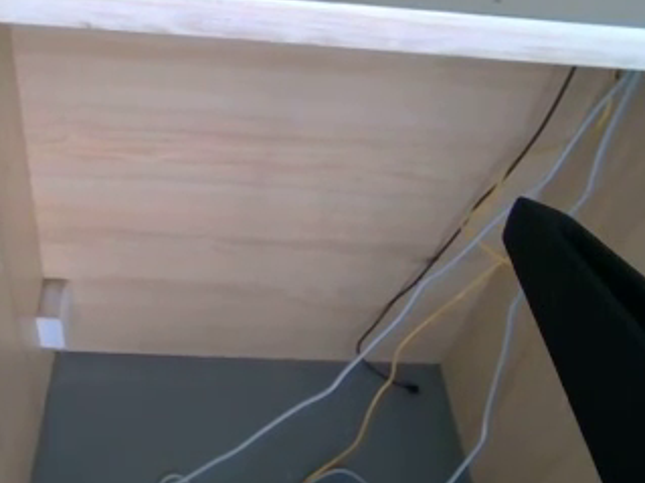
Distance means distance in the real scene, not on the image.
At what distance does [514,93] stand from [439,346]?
1.805 ft

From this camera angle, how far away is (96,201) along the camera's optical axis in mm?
958

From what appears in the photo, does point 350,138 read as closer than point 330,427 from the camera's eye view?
Yes

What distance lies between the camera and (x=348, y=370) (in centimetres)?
130.5

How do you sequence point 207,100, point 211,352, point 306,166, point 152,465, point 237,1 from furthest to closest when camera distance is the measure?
point 211,352 → point 152,465 → point 306,166 → point 207,100 → point 237,1

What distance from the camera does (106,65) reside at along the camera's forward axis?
0.808 metres

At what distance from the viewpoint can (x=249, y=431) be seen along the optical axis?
1.188 m

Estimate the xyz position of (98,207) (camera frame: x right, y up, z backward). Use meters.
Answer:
(-0.332, 0.050, -0.969)

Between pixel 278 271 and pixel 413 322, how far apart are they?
0.285m

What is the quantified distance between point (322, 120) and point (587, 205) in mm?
372

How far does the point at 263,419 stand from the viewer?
1.209 meters

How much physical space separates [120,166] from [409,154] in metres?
0.406

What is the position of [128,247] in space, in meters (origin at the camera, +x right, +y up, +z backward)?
(-0.304, -0.011, -1.035)

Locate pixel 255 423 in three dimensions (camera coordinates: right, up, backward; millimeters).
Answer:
(-120, -324, -1200)

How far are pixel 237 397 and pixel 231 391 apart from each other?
0.017m

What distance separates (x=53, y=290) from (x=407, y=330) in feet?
2.071

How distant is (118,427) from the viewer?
113.5 centimetres

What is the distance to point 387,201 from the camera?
3.425 feet

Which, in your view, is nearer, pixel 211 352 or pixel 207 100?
pixel 207 100

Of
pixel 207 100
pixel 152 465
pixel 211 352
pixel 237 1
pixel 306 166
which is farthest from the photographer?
pixel 211 352

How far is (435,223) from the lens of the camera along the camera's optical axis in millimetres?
1090

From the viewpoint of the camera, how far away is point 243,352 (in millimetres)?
1276

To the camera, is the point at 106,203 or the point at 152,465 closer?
the point at 106,203
